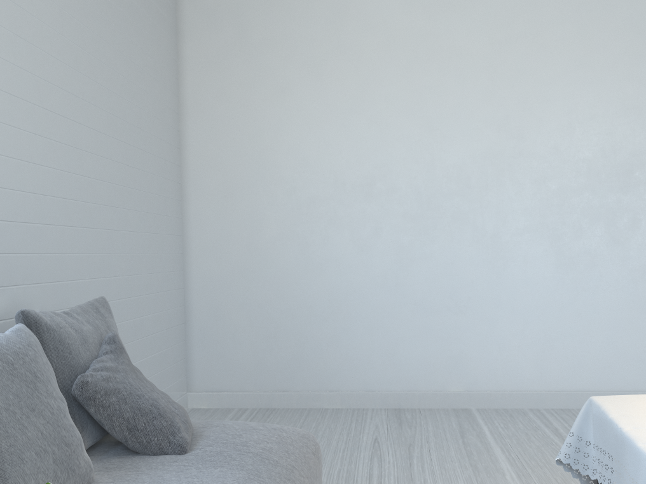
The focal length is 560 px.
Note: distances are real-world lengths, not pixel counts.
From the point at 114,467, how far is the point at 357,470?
1.65 meters

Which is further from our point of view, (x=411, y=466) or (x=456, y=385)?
(x=456, y=385)

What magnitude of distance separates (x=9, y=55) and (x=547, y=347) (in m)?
4.07

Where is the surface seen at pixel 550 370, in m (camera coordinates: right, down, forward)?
(1.80, 1.02, 4.44)

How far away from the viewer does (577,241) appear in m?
4.44

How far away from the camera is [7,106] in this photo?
2.60 metres

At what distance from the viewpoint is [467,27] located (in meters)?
4.56

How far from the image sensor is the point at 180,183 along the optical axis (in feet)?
15.7

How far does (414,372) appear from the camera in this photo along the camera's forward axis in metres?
4.56

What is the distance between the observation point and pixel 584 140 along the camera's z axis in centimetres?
445

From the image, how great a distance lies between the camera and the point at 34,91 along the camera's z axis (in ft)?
9.19

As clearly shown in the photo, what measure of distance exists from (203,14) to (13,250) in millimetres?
2979

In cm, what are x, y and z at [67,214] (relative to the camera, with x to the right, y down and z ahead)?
(-138, -15, 306)

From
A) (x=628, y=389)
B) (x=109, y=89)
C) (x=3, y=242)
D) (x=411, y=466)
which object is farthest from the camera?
(x=628, y=389)

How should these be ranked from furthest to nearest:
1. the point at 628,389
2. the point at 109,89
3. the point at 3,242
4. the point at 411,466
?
the point at 628,389
the point at 109,89
the point at 411,466
the point at 3,242

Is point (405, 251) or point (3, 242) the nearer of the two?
point (3, 242)

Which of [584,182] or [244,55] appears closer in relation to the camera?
[584,182]

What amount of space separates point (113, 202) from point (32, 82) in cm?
96

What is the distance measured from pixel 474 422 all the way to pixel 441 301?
3.14 ft

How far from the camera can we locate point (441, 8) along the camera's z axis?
459 centimetres

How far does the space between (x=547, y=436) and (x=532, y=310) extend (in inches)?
41.0

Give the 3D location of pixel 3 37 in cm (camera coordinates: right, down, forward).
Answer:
(-146, -94, 259)

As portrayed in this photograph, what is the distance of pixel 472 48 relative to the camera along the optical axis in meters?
4.56
